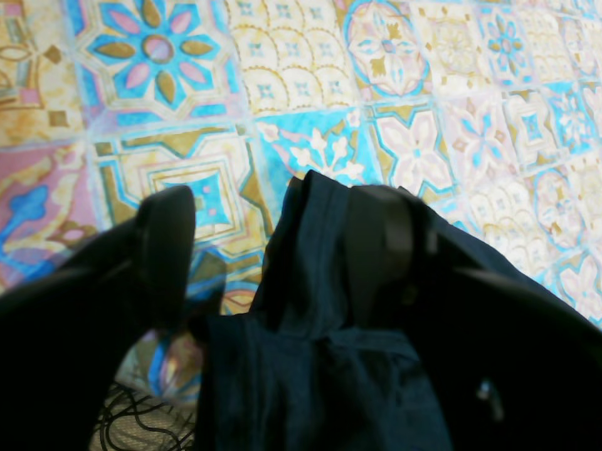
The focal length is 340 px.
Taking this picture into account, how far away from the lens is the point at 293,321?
0.165 m

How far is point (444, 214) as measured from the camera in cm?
27.5

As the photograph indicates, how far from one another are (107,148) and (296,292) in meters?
0.115

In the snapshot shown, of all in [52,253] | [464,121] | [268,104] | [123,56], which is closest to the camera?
[52,253]

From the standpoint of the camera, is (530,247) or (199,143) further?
(530,247)

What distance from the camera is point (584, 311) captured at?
350mm

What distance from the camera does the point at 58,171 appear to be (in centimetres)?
14.7

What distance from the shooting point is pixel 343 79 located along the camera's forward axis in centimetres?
24.6

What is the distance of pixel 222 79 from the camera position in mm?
197

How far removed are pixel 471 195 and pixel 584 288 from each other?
0.589 feet

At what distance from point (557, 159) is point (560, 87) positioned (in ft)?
0.334

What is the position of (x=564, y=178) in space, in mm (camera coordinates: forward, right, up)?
(379, 282, 51)

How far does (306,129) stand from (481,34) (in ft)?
0.830

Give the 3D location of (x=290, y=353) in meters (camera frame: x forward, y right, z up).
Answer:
(0.162, -0.005, -0.061)

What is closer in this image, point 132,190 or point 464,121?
point 132,190

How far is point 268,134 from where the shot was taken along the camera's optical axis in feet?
0.679

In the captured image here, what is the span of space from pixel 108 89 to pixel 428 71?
251 millimetres

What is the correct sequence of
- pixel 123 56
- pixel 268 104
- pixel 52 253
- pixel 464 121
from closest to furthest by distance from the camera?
1. pixel 52 253
2. pixel 123 56
3. pixel 268 104
4. pixel 464 121

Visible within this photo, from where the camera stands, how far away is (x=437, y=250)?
7.6cm

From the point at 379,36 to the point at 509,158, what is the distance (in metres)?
0.173

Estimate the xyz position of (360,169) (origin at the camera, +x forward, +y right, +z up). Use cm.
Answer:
(23.9, 4.1, 3.9)

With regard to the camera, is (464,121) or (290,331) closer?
(290,331)

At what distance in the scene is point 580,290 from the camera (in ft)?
1.157
